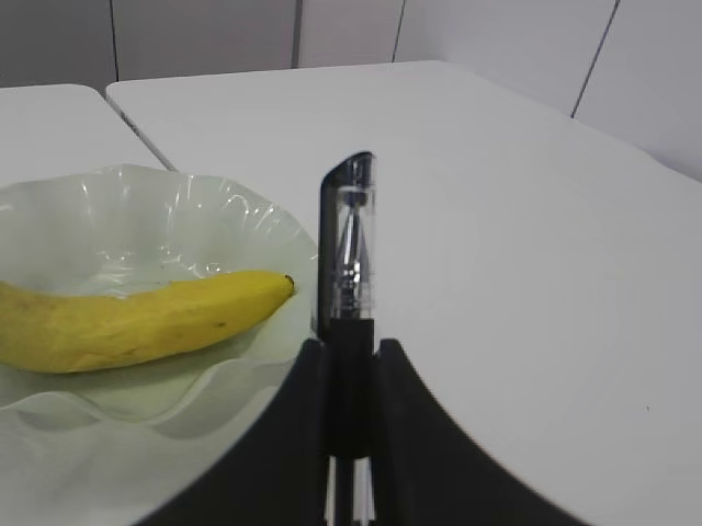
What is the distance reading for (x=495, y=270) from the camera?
457mm

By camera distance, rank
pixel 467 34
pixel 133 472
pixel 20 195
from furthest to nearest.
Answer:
pixel 467 34, pixel 20 195, pixel 133 472

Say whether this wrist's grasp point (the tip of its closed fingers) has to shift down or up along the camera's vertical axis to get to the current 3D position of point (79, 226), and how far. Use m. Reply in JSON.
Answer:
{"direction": "up", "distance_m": 0.036}

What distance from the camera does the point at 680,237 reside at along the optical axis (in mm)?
554

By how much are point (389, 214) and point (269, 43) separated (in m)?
1.024

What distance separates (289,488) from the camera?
0.217 ft

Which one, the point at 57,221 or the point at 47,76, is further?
the point at 47,76

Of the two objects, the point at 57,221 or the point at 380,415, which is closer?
the point at 380,415

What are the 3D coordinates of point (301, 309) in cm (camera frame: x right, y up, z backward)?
(-3.0, -3.9, -30.8)

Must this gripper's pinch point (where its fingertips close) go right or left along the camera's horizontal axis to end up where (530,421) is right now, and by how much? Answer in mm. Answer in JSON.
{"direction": "right", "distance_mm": 108}

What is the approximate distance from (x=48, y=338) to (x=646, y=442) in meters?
0.342

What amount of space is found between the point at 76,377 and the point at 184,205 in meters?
0.141

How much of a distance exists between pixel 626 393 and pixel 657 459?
0.164 feet

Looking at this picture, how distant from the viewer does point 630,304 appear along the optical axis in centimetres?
44.3

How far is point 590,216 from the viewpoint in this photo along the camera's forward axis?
56.7cm

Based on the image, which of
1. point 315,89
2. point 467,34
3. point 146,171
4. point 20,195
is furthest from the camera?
point 467,34

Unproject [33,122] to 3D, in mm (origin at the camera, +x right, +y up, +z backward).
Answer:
(-325, 122, -552)

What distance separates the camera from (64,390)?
0.290 meters

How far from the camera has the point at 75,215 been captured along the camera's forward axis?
1.199 feet

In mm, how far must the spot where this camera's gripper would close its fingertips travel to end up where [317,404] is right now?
33

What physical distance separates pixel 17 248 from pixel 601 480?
370mm

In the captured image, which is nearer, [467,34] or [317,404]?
[317,404]

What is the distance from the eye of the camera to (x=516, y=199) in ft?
1.886

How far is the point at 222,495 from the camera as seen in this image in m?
0.065

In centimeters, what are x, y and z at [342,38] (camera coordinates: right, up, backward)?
(-2.5, 48.0, -127.8)

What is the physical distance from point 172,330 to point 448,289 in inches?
8.45

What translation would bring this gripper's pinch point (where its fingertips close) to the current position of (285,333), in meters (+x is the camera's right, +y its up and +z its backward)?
(-0.036, -0.025, -0.176)
